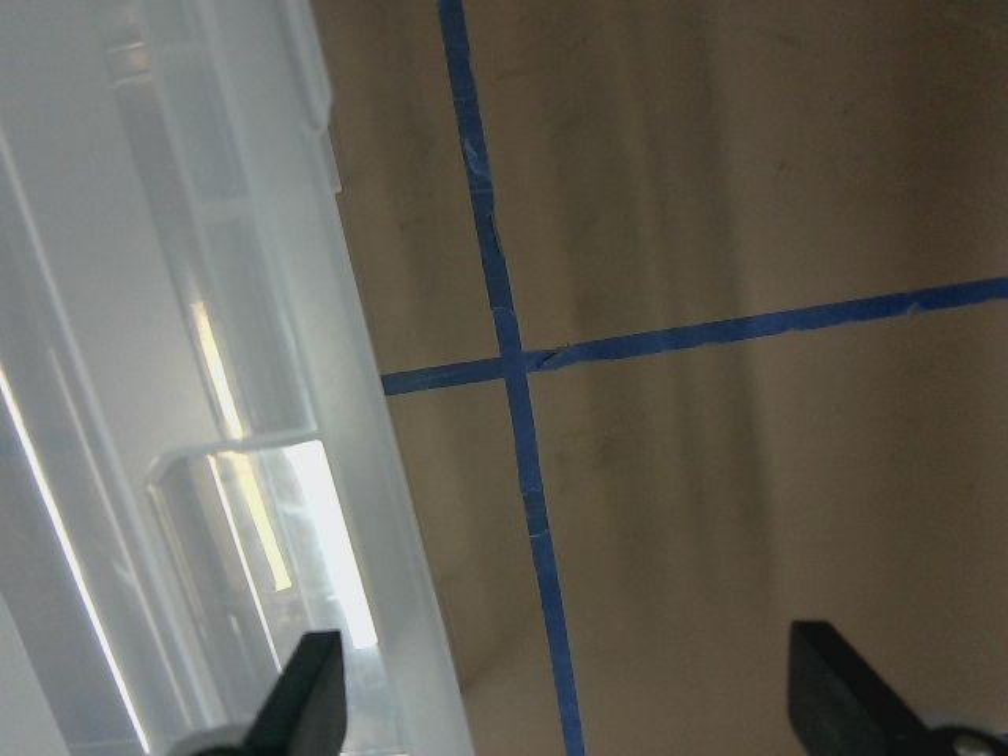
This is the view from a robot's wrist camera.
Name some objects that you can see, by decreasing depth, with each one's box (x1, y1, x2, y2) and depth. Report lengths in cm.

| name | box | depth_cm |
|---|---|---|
| blue tape | [381, 358, 502, 397] | 32.5 |
| blue tape | [526, 277, 1008, 372] | 31.4 |
| blue tape | [439, 0, 584, 756] | 28.9 |

